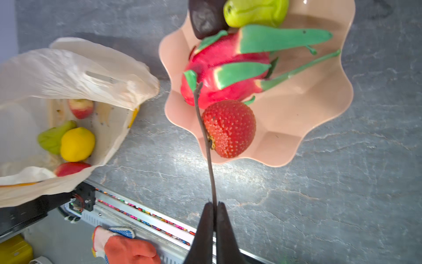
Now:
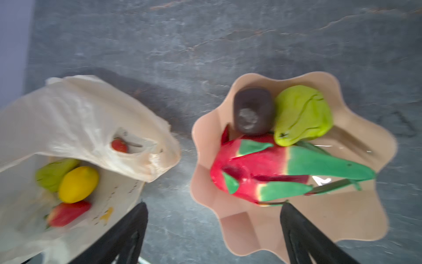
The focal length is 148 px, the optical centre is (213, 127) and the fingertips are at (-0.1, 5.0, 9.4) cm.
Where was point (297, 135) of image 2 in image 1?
[244, 8]
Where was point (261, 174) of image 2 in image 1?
[217, 62]
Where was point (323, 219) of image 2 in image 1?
[298, 118]
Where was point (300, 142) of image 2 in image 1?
[254, 23]
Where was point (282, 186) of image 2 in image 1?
[238, 68]
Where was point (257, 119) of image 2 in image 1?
[211, 13]
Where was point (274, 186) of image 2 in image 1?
[229, 68]
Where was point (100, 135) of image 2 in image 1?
[78, 69]
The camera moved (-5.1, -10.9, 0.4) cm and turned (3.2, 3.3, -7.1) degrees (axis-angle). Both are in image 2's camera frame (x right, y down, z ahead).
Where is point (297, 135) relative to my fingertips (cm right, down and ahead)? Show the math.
In image 1: (244, 8)
Lens distortion: small, but non-square pixels can throw off triangulation
Depth ≈ 15.8 cm
Right of the camera = (x − centre x) × depth / focal length = (297 − 213) × 15.8 / 148 = 9.0 cm
Down from the camera = (y − centre y) × depth / focal length = (135 − 127) × 15.8 / 148 = 0.9 cm
Offset = (right, down, depth) − fingertips = (9.0, 0.9, 15.8) − (-0.1, 5.0, 9.4) = (9.1, -4.1, 6.4) cm
Between the fingers? no
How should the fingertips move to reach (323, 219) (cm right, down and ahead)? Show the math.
In image 1: (298, 118)
Lens distortion: small, but non-square pixels can throw off triangulation
Depth ≈ 20.9 cm
Right of the camera ≈ 15.6 cm
Down from the camera ≈ 12.2 cm
Offset = (right, down, depth) − fingertips = (15.6, 12.2, 20.9) − (-0.1, 5.0, 9.4) = (15.7, 7.2, 11.5) cm
Between the fingers? no
